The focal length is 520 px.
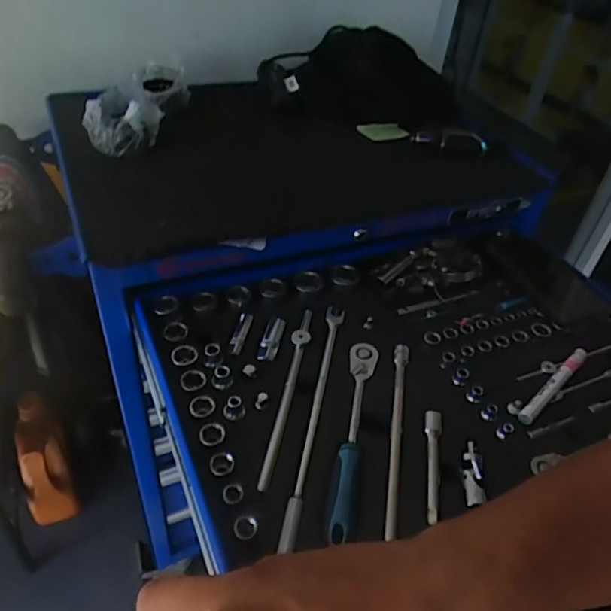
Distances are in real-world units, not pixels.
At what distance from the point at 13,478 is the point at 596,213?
1812mm

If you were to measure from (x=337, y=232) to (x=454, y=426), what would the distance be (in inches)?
11.54

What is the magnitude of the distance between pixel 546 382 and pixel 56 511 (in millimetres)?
1138

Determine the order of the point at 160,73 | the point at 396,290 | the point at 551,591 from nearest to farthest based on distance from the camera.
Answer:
the point at 551,591
the point at 396,290
the point at 160,73

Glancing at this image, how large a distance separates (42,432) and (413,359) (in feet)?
3.212

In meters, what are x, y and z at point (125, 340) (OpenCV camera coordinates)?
(-0.222, 0.043, 0.645)

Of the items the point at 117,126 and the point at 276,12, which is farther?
the point at 276,12

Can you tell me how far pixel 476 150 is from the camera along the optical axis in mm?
866

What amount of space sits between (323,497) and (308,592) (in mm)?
255

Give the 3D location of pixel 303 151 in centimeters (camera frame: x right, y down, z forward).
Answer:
(-0.4, -31.0, 105.3)

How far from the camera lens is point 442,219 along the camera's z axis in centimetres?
77.0

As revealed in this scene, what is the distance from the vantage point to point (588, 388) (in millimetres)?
593

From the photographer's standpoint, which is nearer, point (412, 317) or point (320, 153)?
point (412, 317)

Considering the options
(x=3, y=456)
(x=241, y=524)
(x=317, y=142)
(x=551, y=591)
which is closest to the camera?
(x=551, y=591)

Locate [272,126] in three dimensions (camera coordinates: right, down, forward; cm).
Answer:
(-6.5, -35.5, 103.4)

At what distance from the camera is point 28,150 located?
2.657 ft

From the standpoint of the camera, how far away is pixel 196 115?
43.67 inches

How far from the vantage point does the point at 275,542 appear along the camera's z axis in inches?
16.93

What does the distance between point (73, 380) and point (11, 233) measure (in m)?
0.643

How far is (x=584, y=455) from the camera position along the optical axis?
29.5 cm

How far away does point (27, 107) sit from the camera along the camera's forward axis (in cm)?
87.4

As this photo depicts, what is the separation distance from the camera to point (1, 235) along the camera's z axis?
2.121ft
